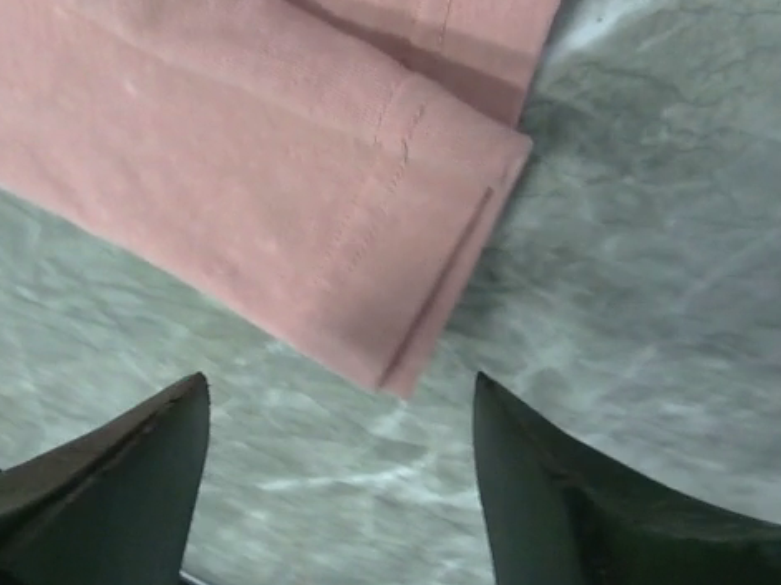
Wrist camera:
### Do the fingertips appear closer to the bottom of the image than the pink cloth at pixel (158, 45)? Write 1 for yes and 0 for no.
1

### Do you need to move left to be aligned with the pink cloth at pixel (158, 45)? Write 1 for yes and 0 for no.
1

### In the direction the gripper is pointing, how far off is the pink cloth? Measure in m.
0.048 m

